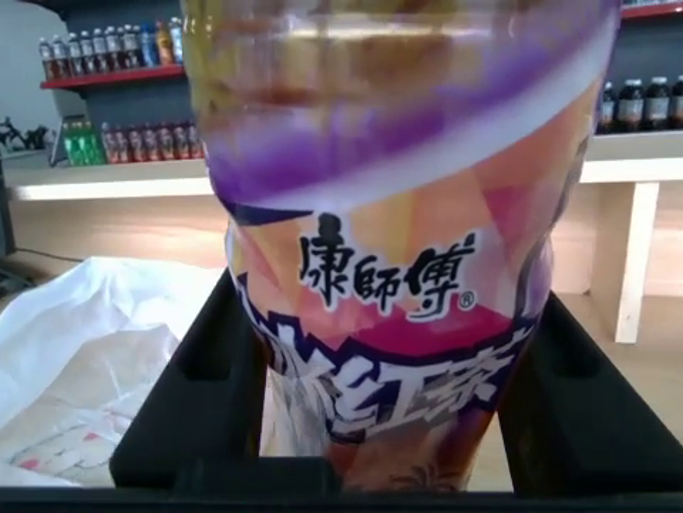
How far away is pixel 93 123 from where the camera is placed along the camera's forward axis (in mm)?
1982

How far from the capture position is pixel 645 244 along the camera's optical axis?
409mm

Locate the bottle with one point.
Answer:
[406, 285]

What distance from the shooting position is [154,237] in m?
0.681

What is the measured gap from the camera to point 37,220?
2.365 feet

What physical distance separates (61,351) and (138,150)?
1.669 metres

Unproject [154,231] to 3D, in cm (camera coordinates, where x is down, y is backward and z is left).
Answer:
(-3.5, -67.7, 27.1)

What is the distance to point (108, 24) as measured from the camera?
1.827 meters

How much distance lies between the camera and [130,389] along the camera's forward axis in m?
0.450

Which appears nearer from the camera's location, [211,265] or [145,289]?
[145,289]

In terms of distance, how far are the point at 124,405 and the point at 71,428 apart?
4.4 cm

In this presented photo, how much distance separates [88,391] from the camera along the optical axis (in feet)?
1.483

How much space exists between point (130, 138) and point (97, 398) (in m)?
1.744

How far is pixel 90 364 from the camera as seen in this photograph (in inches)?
18.88

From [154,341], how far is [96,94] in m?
1.808

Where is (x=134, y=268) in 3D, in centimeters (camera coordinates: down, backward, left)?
(1.3, -48.1, 21.3)

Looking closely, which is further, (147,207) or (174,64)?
(174,64)
